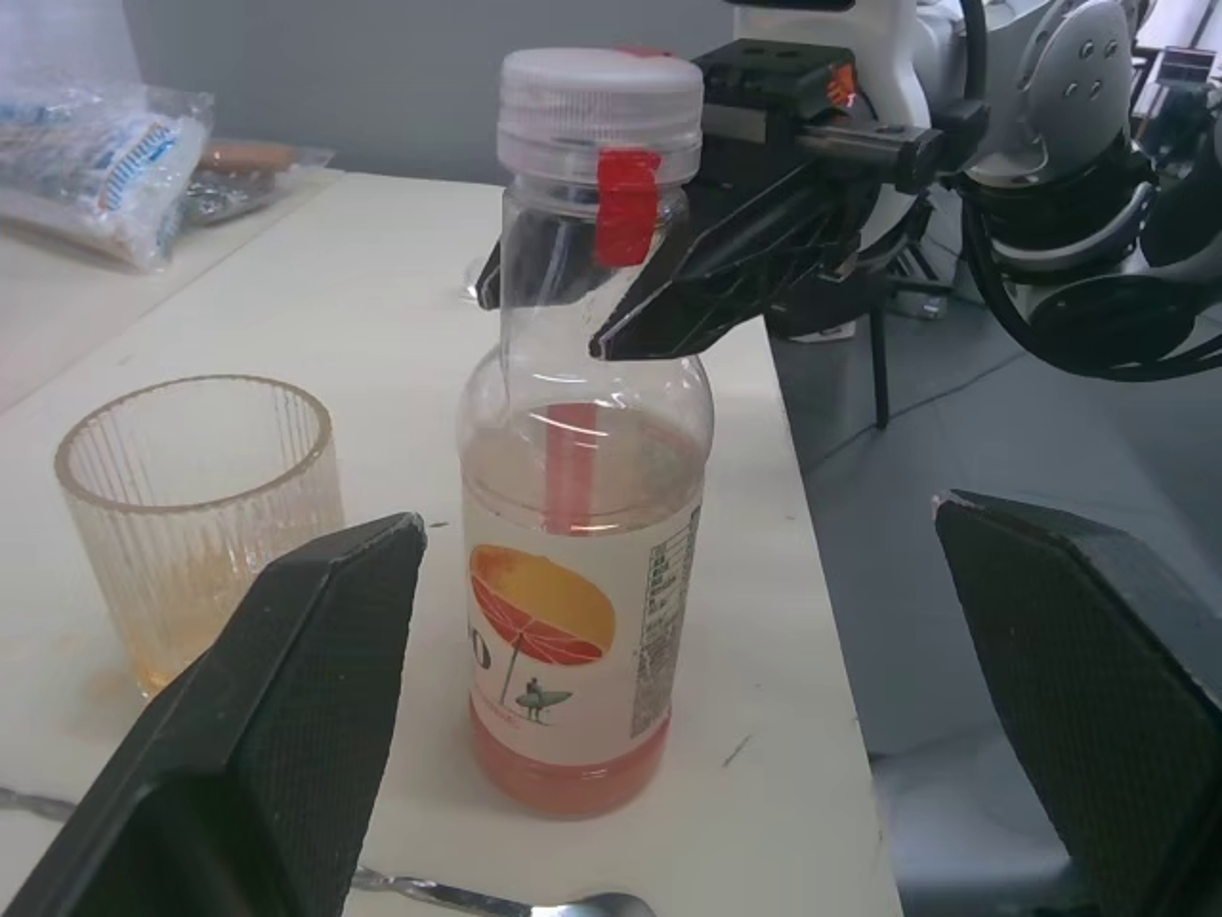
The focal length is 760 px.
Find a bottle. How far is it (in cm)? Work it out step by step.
Location: (583, 449)
Endpoints: (460, 416), (708, 447)
Size in the image = sqrt((708 - 460)**2 + (447 - 416)**2) = 250 px
Physical size ~ 5.8 cm
Distance from the camera = focal length * physical size / size in the image = 760 * 5.8 / 250 = 17.6 cm
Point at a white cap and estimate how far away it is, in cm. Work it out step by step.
Location: (575, 104)
Endpoints: (501, 111), (699, 121)
Size in the image = sqrt((699 - 501)**2 + (121 - 111)**2) = 198 px
Physical size ~ 3.6 cm
Distance from the camera = focal length * physical size / size in the image = 760 * 3.6 / 198 = 13.8 cm
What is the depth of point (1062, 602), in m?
0.073
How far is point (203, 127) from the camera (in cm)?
53.6
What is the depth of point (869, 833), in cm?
22.5
